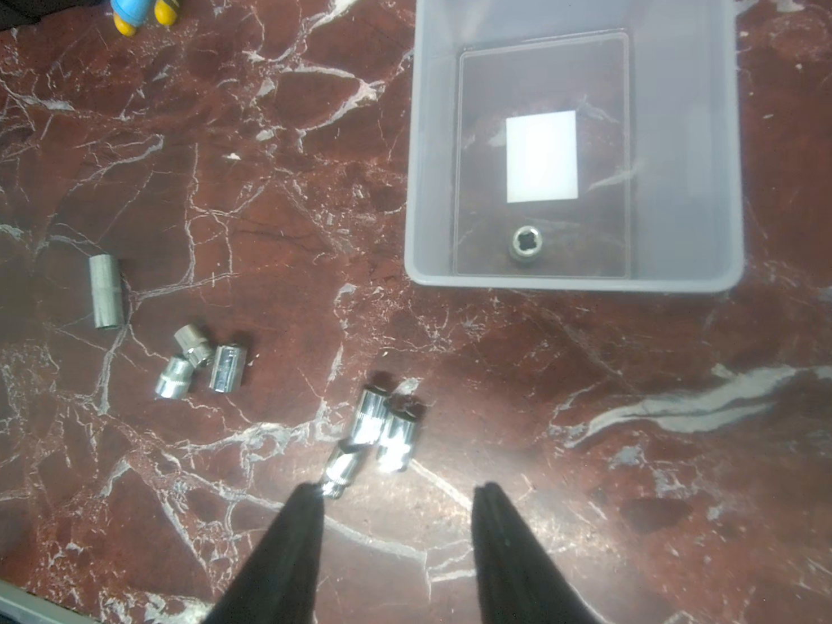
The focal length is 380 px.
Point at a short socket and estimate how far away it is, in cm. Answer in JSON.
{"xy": [195, 348], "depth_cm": 23.9}
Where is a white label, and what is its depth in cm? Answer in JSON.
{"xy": [541, 136], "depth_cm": 20.7}
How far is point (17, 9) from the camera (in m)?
0.311
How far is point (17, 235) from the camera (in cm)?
30.9
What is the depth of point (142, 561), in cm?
24.9
